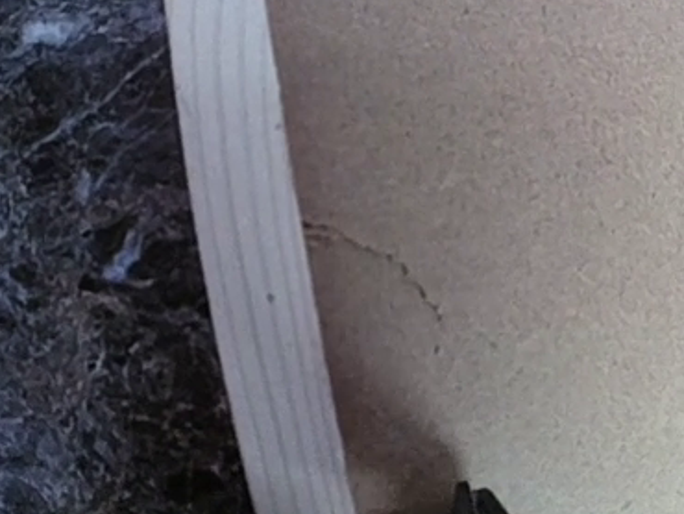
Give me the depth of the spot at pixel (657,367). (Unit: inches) 4.3 inches.
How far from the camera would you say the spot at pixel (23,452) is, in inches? 3.8 inches.
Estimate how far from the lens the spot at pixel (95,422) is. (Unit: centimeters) 10.0 centimeters.
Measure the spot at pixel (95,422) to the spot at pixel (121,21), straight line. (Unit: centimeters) 6.8 centimeters.
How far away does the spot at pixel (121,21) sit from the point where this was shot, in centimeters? 9.7 centimeters.
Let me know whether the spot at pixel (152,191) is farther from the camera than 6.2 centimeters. Yes.
